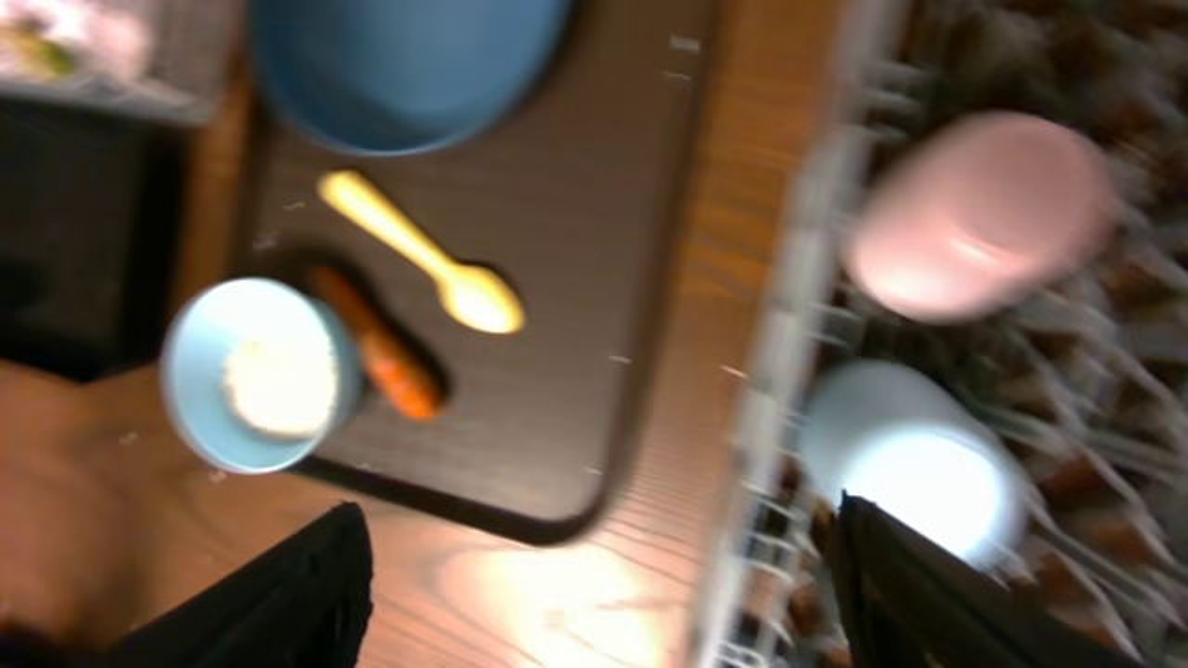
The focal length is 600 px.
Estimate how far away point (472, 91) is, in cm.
37.7
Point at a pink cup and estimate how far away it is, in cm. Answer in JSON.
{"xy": [988, 216], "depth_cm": 20.7}
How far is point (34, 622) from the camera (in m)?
0.474
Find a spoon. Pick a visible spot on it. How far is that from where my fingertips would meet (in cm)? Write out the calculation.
Where the fingertips would meet: at (587, 552), depth ~ 9.5 cm
Spoon: at (476, 295), depth ~ 37.7 cm
Forward = object depth - fingertip depth = 37.7 - 9.5 = 28.2 cm
Right of the fingertips ~ -7.0 cm
Down from the fingertips ~ -5.7 cm
Distance = sqrt(forward**2 + right**2 + down**2) = sqrt(28.2**2 + (-7.0)**2 + (-5.7)**2) = 29.6 cm
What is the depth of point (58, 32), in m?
0.401
